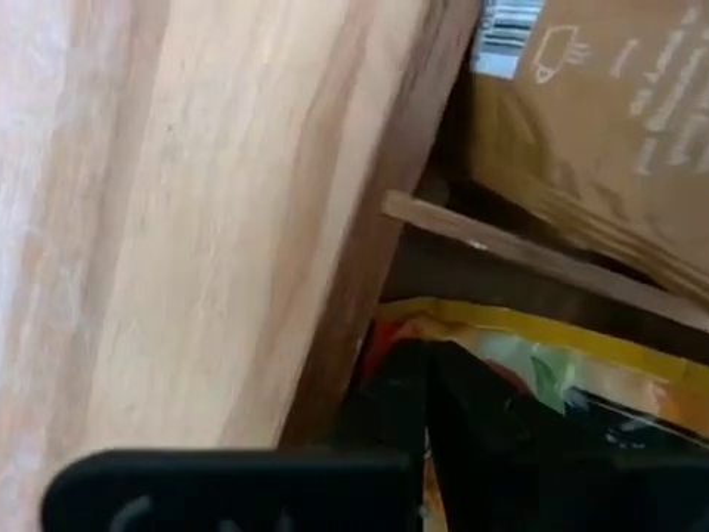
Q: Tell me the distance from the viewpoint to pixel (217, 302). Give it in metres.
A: Approximately 0.119 metres.
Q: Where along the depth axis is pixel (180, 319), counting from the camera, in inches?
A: 4.7 inches.
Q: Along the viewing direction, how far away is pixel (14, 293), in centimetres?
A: It's about 11.9 centimetres away.
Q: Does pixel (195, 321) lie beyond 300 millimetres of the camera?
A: Nope
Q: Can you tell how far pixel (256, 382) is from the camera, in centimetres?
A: The camera is 12.2 centimetres from pixel (256, 382).
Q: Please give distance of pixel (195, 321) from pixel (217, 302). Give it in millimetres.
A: The distance is about 7 millimetres.
